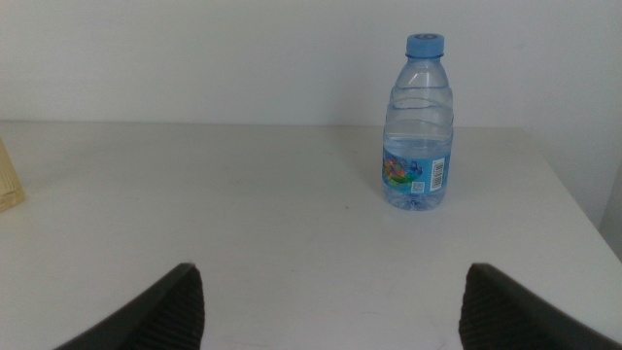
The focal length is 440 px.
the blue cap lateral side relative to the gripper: Right.
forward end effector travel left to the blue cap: 289 millimeters.
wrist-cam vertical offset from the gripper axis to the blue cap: Up: 45 millimeters.
